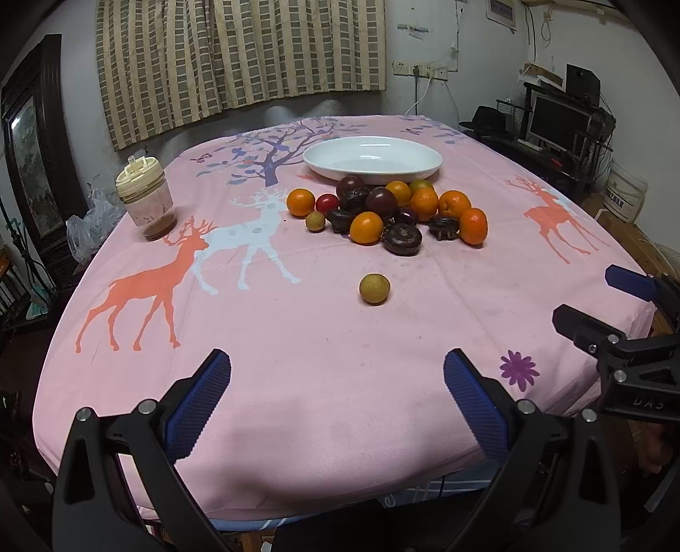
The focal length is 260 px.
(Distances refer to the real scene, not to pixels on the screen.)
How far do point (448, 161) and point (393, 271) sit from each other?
0.373 meters

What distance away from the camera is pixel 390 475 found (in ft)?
0.396

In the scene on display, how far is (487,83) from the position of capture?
1055mm

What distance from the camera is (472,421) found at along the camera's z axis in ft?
0.249

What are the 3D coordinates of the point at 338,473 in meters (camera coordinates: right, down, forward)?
(0.002, 0.114, 0.124)

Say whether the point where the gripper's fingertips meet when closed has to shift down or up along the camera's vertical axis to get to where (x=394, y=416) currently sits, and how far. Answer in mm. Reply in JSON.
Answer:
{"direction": "down", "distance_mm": 52}

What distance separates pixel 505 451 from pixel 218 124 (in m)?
1.434

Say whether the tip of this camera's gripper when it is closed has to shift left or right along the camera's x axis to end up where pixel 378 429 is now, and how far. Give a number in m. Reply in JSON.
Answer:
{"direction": "right", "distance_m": 0.027}

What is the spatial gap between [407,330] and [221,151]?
0.703 m

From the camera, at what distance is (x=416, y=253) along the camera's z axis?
272mm

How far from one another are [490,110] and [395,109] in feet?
1.767

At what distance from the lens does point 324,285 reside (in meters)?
0.246

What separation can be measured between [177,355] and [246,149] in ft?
1.946

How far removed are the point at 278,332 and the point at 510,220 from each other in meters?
0.344

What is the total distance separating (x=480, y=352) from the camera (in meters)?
0.168

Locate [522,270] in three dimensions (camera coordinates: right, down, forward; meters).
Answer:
(0.207, -0.010, 0.236)

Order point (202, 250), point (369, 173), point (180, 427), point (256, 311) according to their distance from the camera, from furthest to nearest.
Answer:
1. point (369, 173)
2. point (202, 250)
3. point (256, 311)
4. point (180, 427)

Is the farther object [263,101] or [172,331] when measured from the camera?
[263,101]

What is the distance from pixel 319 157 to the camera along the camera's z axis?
480 mm

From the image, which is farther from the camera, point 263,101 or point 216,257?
point 263,101

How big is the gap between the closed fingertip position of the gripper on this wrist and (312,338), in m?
0.074

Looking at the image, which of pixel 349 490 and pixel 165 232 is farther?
pixel 165 232

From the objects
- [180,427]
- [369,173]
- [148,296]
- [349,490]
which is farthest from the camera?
[369,173]

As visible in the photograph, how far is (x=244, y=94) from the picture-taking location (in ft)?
2.862

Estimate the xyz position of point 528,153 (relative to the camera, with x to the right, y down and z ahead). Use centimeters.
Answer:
(88.5, -57.7, 85.3)

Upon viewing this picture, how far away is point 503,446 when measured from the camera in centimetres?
5.3

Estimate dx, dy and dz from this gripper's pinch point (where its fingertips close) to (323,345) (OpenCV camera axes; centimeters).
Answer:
(-0.9, 1.5, 6.6)
